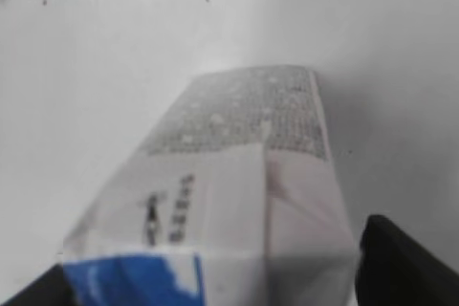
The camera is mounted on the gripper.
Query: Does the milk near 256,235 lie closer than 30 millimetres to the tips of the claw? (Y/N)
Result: N
